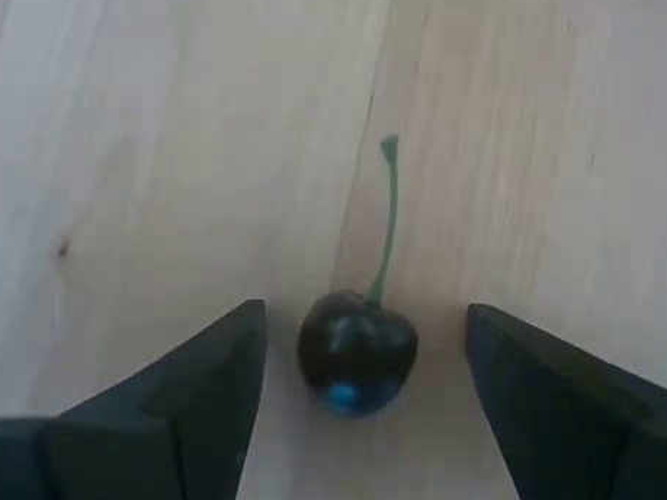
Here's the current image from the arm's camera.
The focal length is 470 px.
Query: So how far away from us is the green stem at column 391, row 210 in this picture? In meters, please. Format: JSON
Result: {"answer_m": 0.109}
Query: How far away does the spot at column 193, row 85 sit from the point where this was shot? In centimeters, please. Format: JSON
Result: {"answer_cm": 11.3}
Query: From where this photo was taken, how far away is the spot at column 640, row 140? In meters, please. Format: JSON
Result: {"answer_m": 0.110}
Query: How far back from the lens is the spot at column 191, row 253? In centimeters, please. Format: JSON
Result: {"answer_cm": 10.9}
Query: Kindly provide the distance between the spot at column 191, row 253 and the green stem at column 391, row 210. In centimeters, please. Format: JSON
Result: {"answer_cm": 4.8}
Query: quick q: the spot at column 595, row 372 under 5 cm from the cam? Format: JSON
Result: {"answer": false}
